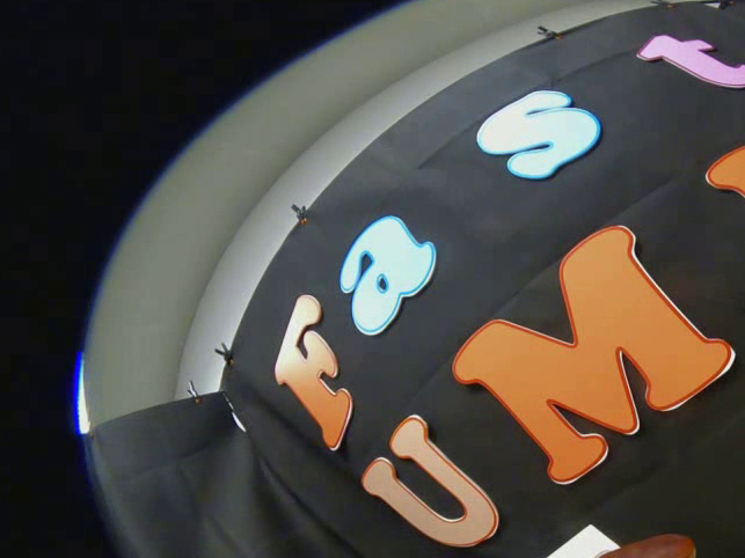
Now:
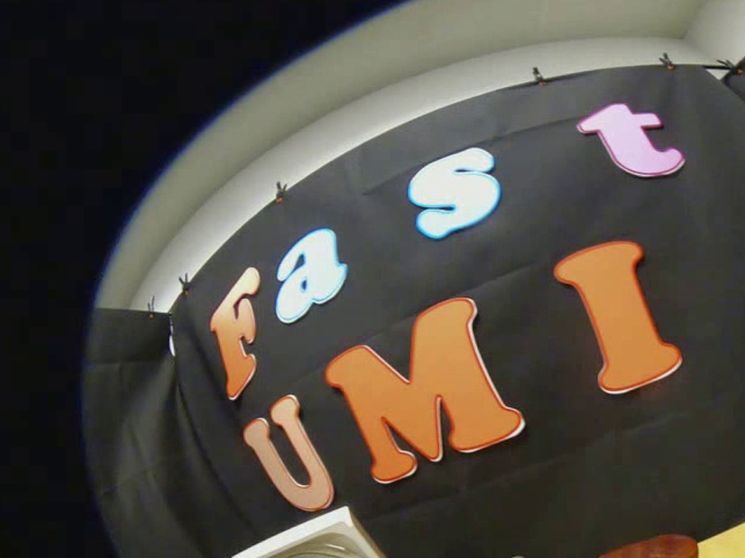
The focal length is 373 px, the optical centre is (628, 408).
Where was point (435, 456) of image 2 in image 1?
[631, 428]
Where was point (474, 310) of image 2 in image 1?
[632, 237]
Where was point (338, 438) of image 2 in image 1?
[491, 445]
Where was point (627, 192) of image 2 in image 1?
[731, 102]
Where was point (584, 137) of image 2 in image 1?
[651, 63]
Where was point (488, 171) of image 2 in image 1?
[568, 106]
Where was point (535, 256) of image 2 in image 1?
[676, 168]
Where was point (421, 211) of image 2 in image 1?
[507, 158]
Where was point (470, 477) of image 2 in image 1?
[680, 441]
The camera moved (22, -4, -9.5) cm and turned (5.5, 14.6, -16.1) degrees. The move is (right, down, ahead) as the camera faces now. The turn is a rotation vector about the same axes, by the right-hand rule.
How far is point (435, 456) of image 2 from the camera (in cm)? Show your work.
In image 1: (631, 428)
Lens distortion: too large to triangulate
Estimated depth ≈ 63.1 cm
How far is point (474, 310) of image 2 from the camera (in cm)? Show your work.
In image 1: (632, 237)
Lens distortion: too large to triangulate
Estimated depth ≈ 59.9 cm
